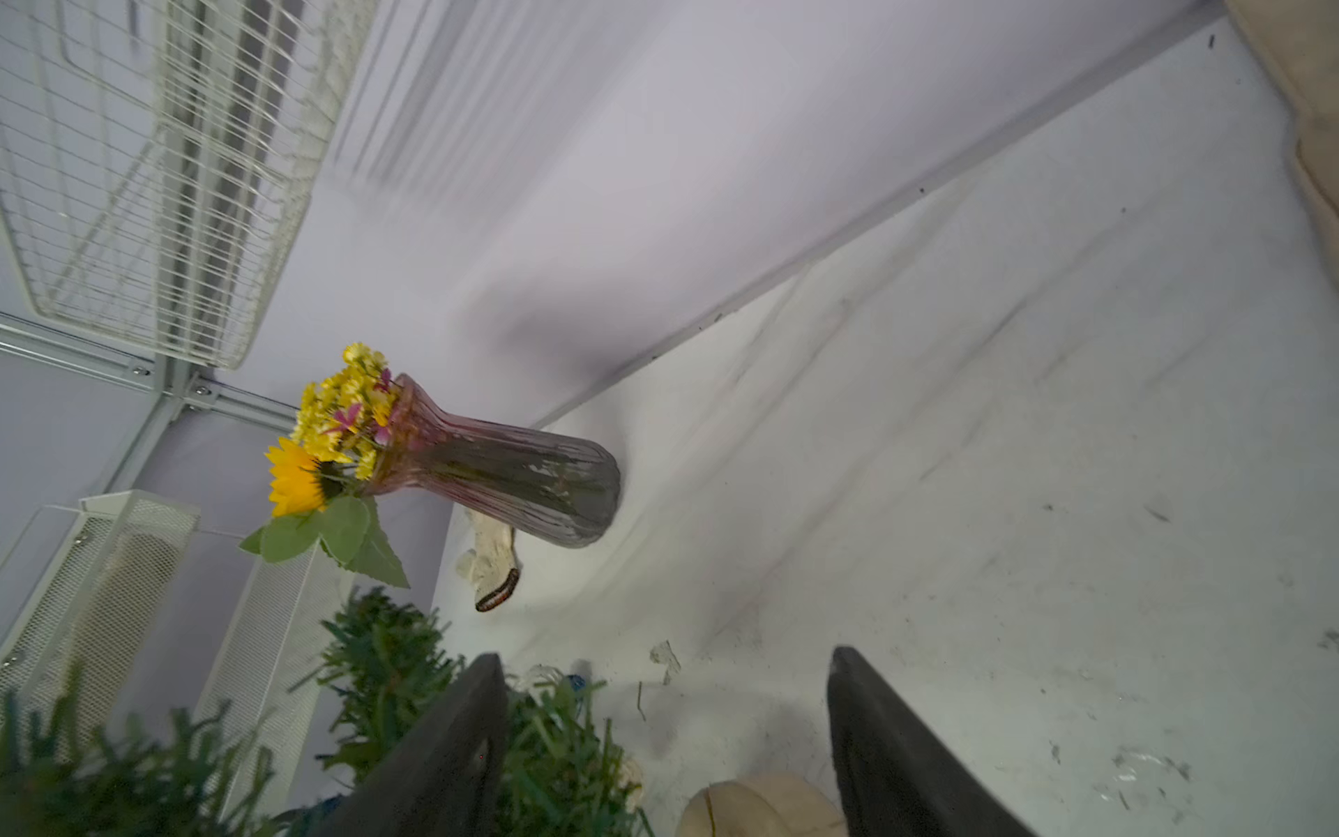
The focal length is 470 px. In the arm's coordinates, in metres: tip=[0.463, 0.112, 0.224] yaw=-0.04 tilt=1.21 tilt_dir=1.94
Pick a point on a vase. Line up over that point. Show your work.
Vase: at (541, 480)
Spot straight below the gripper: (990, 711)
Error right in the picture ≈ -0.282 m
Error up in the picture ≈ 0.169 m
Picture right, in the arm's axes = (cos(yaw), sin(yaw)) = (cos(-0.04), sin(-0.04)) = (0.999, -0.040)
Picture up, in the arm's axes = (-sin(yaw), cos(yaw)) = (0.040, 0.999)
Move = error right · picture right + error up · picture up = -0.282 · (0.999, -0.040) + 0.169 · (0.040, 0.999) = (-0.275, 0.180) m
New position = tip + move = (0.463, 0.112) + (-0.275, 0.180) = (0.188, 0.292) m
Length of the move = √((-0.275)² + 0.180²) = 0.329 m
Lined up to begin with (within 0.02 m)? 0.329 ≥ 0.02, so no
